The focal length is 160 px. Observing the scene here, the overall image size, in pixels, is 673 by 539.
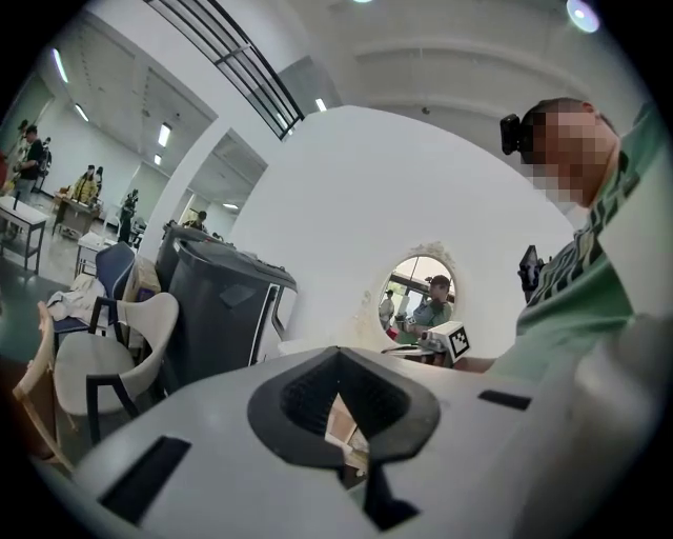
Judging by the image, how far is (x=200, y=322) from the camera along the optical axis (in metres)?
0.494

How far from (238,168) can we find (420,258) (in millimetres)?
3552

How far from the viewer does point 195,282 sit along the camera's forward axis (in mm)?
495

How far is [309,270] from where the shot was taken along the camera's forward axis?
3.991ft

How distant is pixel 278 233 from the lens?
148.3cm

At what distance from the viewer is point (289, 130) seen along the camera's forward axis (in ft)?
7.153

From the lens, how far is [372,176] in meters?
1.221

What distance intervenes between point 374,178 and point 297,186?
84.0 cm

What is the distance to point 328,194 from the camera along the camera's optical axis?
53.20 inches

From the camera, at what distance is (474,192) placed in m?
0.865

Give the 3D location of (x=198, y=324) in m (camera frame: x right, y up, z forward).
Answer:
(-0.541, -0.220, 0.491)

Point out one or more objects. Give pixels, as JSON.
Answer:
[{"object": "mirror", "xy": [420, 300]}]

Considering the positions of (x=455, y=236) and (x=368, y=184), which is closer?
(x=455, y=236)

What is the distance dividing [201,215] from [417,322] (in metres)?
4.087

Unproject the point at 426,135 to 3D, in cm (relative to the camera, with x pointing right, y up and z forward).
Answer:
(90.1, 133.0, 116.6)

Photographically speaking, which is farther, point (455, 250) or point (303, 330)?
point (303, 330)

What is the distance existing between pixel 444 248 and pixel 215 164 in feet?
14.173
